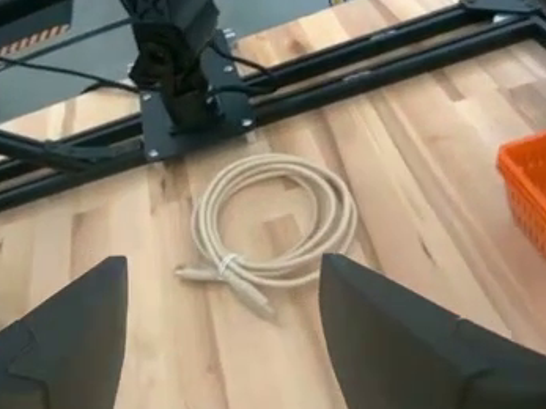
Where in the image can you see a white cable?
(277, 224)

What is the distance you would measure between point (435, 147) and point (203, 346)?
284 millimetres

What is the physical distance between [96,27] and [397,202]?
8.335 ft

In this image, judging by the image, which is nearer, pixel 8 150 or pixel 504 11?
pixel 8 150

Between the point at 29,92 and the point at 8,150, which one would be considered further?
the point at 29,92

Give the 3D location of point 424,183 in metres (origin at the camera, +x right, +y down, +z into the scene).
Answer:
(0.132, -0.020, 0.489)

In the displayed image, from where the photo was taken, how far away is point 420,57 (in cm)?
57.4

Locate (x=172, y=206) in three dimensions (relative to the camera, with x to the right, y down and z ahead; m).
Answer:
(-0.106, 0.002, 0.525)

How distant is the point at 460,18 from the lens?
1.968 feet

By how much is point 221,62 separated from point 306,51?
109 mm

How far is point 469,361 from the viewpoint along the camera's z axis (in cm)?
7.0

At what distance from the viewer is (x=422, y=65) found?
1.888 feet

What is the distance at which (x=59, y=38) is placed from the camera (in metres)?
2.62

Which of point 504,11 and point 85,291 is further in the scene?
point 504,11

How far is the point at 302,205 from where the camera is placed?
49.7 cm

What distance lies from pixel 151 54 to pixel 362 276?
434 millimetres

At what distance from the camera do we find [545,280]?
16.29 inches

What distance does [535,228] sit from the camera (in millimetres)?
398

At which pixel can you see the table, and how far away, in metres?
(420, 170), 0.498 metres
